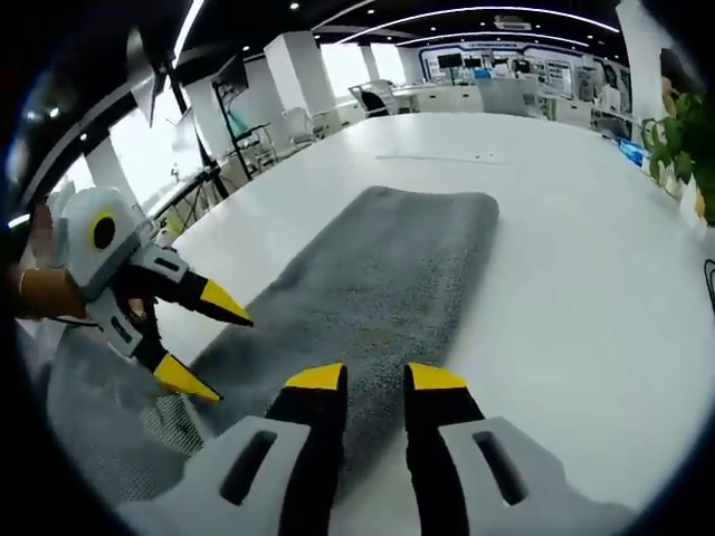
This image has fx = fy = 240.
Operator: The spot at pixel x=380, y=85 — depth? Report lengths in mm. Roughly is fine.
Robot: roughly 2292 millimeters
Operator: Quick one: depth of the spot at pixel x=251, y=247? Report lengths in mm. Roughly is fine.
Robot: roughly 354 millimeters
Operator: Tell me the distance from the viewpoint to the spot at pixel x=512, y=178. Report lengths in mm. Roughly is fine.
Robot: roughly 318 millimeters
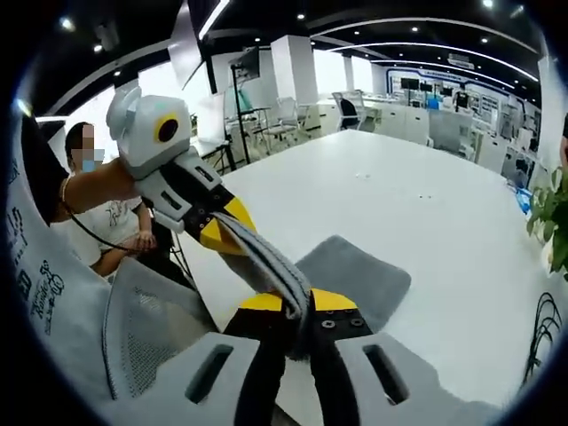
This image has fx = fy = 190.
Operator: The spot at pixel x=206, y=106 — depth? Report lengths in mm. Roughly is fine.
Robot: roughly 803 millimeters
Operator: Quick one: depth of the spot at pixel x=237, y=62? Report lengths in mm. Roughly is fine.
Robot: roughly 1555 millimeters
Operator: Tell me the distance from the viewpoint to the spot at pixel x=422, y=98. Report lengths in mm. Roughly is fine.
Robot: roughly 4048 millimeters
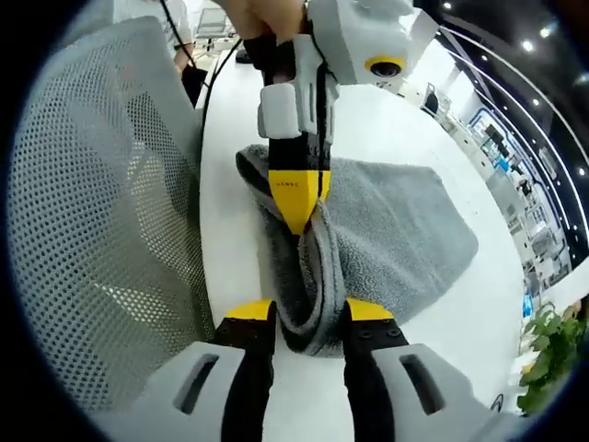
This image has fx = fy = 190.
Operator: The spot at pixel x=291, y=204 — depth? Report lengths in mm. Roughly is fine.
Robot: roughly 116 millimeters
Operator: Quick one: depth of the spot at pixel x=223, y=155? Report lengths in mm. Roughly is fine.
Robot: roughly 186 millimeters
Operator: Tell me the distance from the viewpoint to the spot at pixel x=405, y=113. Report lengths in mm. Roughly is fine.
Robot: roughly 581 millimeters
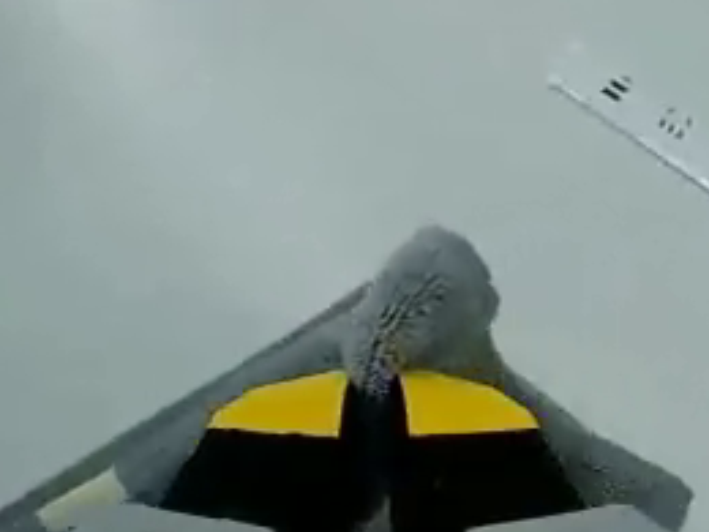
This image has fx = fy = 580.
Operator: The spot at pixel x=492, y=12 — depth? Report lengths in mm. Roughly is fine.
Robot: roughly 345 millimeters
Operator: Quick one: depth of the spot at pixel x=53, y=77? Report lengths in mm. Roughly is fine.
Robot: roughly 319 millimeters
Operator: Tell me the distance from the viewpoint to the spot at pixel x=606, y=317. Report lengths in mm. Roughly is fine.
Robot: roughly 244 millimeters
